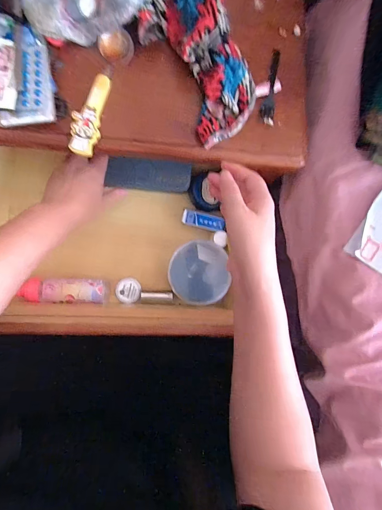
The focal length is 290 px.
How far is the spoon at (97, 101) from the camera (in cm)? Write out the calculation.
Opposite edges: (122, 29), (77, 155)
Physical span parallel to the image plane ≈ 15.6 cm
Apparent span = sqrt((122 - 77)^2 + (155 - 29)^2) = 134 px
Depth = focal length * physical span / apparent span = 290 * 15.6 / 134 = 33.8 cm
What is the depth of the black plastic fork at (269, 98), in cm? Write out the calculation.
Opposite edges: (274, 50), (266, 124)
Physical span parallel to the image plane ≈ 9.6 cm
Apparent span = sqrt((274 - 266)^2 + (124 - 50)^2) = 74 px
Depth = focal length * physical span / apparent span = 290 * 9.6 / 74 = 37.6 cm
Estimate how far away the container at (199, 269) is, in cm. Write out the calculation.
Opposite edges: (199, 240), (199, 305)
Physical span parallel to the image plane ≈ 10.4 cm
Apparent span = 305 - 240 = 65 px
Depth = focal length * physical span / apparent span = 290 * 10.4 / 65 = 46.4 cm
